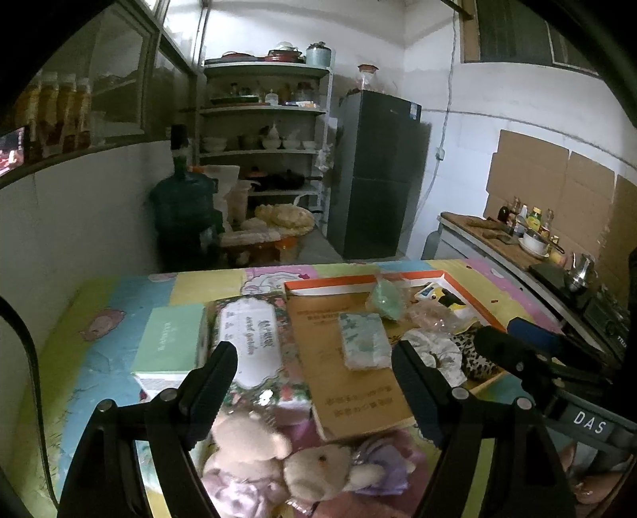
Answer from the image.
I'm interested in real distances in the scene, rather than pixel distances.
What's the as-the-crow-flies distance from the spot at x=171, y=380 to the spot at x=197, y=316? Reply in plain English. Close to 7.3 centimetres.
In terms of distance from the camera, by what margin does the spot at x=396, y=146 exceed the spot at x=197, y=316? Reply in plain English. I'd say 147.2 centimetres.
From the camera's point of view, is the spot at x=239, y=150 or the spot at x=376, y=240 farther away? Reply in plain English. Probably the spot at x=376, y=240.
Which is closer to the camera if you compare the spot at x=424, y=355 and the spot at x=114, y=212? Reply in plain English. The spot at x=424, y=355 is in front.
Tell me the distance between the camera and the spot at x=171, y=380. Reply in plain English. 16.6 centimetres from the camera.
